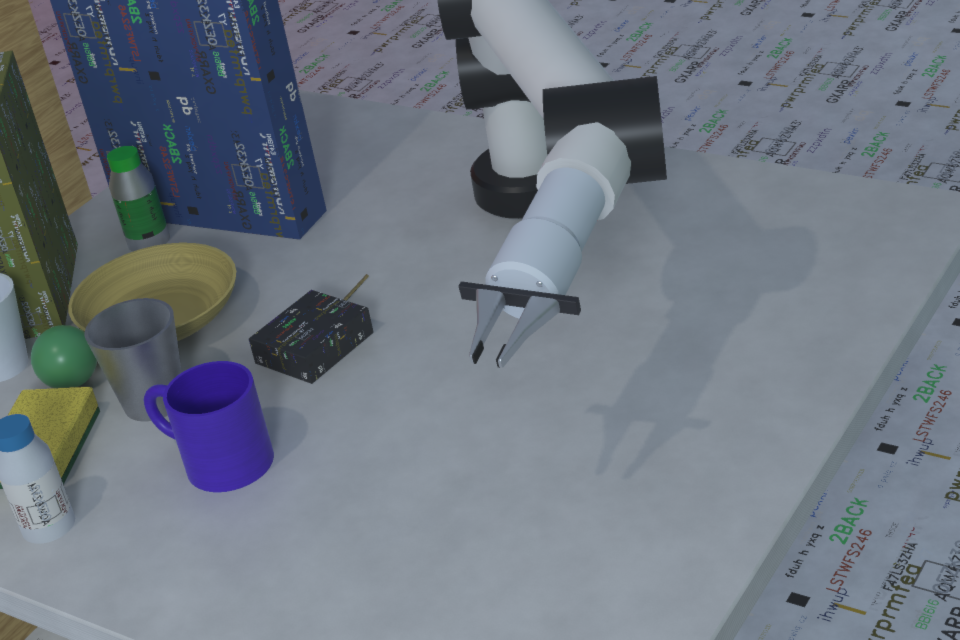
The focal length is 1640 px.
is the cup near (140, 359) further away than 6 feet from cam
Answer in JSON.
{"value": false}
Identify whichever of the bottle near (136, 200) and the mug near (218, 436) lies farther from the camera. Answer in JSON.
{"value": "bottle"}
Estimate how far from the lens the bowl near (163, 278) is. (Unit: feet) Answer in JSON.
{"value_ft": 5.1}
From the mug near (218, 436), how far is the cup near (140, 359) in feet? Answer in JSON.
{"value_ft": 0.4}
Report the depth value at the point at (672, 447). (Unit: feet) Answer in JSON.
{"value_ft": 4.1}
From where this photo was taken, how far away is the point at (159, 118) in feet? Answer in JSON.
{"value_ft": 5.2}
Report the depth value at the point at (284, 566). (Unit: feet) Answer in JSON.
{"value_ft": 4.0}
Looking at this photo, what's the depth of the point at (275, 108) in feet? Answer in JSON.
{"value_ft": 5.0}
